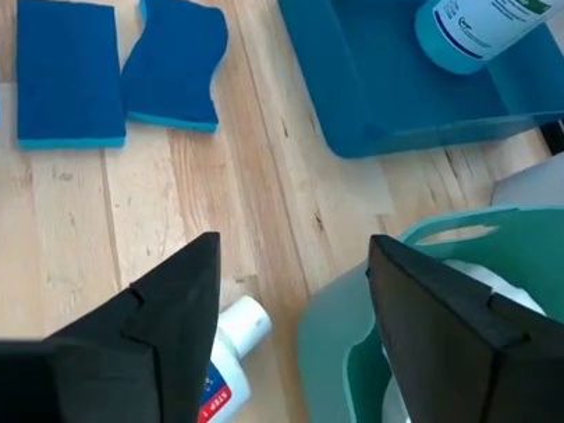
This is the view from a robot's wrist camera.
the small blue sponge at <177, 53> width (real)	6cm.
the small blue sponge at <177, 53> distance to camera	33cm.
